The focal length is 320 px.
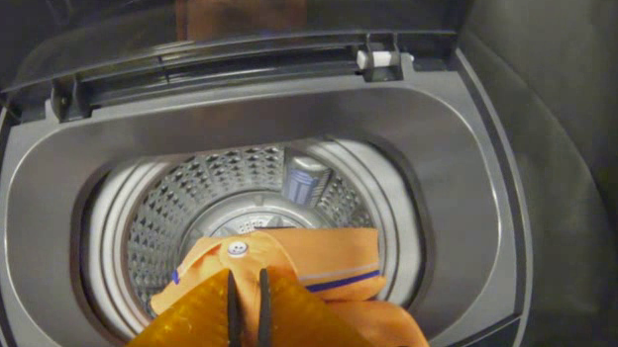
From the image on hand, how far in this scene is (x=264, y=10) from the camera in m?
0.167

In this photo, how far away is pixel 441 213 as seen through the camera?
9.21 inches

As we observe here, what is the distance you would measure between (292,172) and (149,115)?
13.7cm

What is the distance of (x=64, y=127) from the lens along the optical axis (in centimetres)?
18.0

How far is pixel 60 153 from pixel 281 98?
0.588 ft

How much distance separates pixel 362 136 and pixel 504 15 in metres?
0.429

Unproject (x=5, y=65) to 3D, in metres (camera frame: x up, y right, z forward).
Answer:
(0.086, -0.215, 0.136)

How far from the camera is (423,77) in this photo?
22.1cm

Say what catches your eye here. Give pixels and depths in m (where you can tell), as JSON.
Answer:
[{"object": "grey top-loading washing machine", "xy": [36, 222], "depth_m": 0.180}, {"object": "perforated steel drum", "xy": [204, 192]}, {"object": "orange garment", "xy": [327, 267]}, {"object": "white clip", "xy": [382, 59], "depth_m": 0.212}]

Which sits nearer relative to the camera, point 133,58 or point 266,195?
point 133,58

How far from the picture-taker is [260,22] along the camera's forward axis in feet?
0.574

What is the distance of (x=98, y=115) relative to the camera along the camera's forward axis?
0.188 m

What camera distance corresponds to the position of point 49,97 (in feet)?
0.573

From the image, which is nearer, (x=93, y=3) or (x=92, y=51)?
(x=93, y=3)

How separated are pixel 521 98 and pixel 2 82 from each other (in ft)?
2.358

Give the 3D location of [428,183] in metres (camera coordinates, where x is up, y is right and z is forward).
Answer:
(-0.011, 0.097, 0.246)

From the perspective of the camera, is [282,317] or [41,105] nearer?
[282,317]

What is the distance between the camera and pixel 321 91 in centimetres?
21.0
